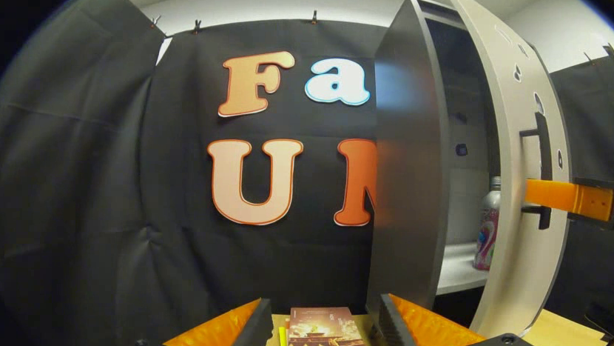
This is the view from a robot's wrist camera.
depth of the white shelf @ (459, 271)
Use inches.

The distance between the lens and the white shelf @ (459, 271) is 13.9 inches.

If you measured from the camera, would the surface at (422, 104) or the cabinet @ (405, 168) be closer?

Looking at the surface at (422, 104) and the cabinet @ (405, 168), what sits nearer the lens is the surface at (422, 104).

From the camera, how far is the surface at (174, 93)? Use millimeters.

From the lens, the surface at (174, 93) is about 831 millimeters away.

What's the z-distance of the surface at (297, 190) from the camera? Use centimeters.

Looking through the camera, the surface at (297, 190) is about 79.2 centimeters away.

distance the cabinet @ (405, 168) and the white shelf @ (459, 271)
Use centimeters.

Going straight from the cabinet @ (405, 168) to the white shelf @ (459, 271) covers 25.9 centimeters.

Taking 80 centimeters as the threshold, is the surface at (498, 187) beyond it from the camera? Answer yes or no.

no

